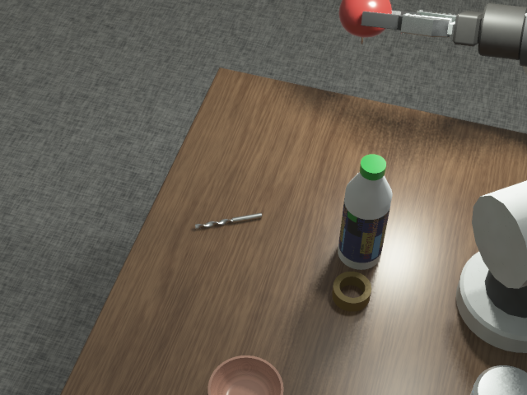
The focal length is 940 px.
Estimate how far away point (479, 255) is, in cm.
118.8
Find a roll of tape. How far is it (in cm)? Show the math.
Pixel: (349, 301)
Edge pixels: (351, 271), (351, 311)
Span in the image = 311 - 271 = 40 px
Actual span ~ 5.1 cm
Distance = focal length * actual span / span in the image = 940 * 5.1 / 40 = 119.8 cm
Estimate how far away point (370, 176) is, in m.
1.095
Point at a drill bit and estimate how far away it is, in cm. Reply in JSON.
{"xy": [232, 220], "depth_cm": 125.4}
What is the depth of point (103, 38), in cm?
242.6
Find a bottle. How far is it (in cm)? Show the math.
Pixel: (365, 215)
Edge pixels: (344, 207), (388, 216)
Span in the image = sqrt((388 - 344)**2 + (216 - 207)**2) = 45 px
Actual span ~ 5.5 cm
Distance = focal length * actual span / span in the image = 940 * 5.5 / 45 = 114.9 cm
